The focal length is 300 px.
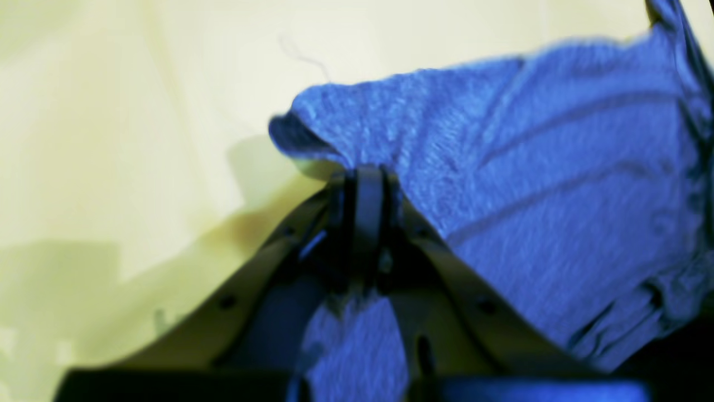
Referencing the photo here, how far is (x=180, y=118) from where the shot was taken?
5.83 inches

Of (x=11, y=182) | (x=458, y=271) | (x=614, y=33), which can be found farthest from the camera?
(x=614, y=33)

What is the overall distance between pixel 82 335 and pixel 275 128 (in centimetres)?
13.1

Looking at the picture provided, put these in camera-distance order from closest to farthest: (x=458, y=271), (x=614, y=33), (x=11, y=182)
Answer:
1. (x=458, y=271)
2. (x=11, y=182)
3. (x=614, y=33)

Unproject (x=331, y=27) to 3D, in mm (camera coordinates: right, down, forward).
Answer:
(-18, -105, 179)

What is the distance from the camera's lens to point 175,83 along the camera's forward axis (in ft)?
0.481

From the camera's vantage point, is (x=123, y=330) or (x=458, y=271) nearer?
(x=458, y=271)

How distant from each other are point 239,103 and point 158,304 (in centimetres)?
10.8

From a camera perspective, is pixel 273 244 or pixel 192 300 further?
pixel 192 300

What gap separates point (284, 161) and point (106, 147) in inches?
3.12

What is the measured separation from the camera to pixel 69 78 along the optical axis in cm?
13.0

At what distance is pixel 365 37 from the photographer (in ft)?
0.618

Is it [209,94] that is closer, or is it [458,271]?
[458,271]

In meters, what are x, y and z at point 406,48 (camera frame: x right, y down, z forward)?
(0.029, -0.103, 0.200)

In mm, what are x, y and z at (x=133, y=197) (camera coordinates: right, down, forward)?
(-107, -3, 141)

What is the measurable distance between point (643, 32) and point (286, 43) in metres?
0.370

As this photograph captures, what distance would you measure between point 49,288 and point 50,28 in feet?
0.367

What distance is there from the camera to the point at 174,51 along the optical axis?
0.146m

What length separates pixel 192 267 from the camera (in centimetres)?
15.1

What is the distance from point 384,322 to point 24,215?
177 millimetres

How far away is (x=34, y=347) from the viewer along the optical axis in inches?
4.99

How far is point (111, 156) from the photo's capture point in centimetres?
13.7

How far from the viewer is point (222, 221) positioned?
0.157 meters
